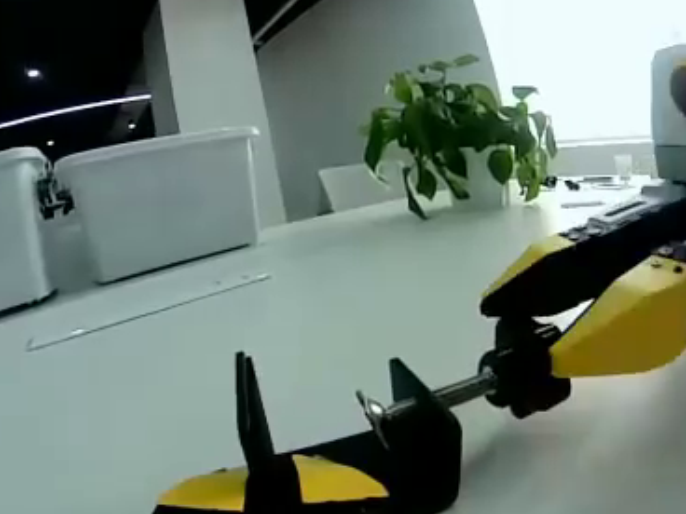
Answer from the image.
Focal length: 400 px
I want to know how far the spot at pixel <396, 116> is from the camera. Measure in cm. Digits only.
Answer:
78.5
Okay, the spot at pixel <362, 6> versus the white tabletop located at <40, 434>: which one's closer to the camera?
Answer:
white tabletop located at <40, 434>
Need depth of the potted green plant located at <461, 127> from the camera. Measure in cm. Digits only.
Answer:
70.6
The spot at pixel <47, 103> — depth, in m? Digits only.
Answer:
3.529
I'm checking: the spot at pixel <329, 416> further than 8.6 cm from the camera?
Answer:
yes
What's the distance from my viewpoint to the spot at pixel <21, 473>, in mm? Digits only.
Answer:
117
